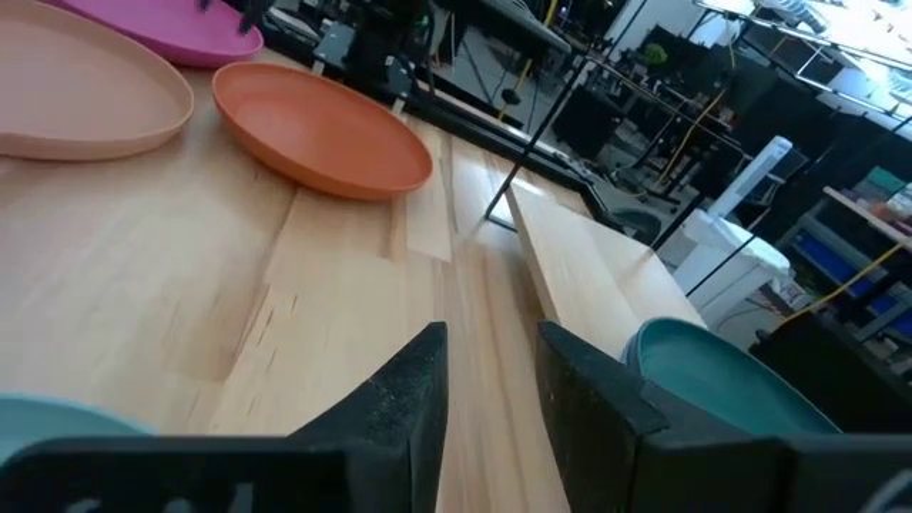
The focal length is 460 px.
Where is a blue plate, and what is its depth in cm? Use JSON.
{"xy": [39, 419], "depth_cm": 15.6}
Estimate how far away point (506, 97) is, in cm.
129.8
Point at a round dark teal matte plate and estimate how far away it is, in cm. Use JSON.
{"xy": [676, 354], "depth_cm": 30.7}
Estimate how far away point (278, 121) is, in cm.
40.3
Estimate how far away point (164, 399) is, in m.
0.193
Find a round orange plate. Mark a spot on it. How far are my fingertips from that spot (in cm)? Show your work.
Where the fingertips would meet: at (499, 338), depth ~ 10.9 cm
Round orange plate: at (321, 134), depth ~ 42.4 cm
Ahead = object depth - fingertip depth = 42.4 - 10.9 = 31.5 cm
Right of the fingertips ~ -13.3 cm
Down from the fingertips ~ -13.4 cm
Distance = sqrt(ahead**2 + right**2 + down**2) = sqrt(31.5**2 + (-13.3)**2 + (-13.4)**2) = 36.7 cm
